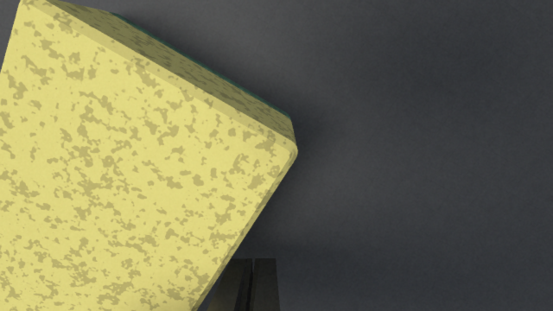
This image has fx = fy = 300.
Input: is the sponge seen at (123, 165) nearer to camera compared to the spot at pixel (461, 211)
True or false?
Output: true
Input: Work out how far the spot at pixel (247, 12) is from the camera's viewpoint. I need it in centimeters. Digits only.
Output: 9.7
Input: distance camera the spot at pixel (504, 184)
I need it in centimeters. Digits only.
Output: 11.8
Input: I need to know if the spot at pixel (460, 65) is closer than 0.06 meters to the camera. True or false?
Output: false
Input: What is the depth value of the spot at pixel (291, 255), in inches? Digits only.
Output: 5.1
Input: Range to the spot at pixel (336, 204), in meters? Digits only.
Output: 0.121
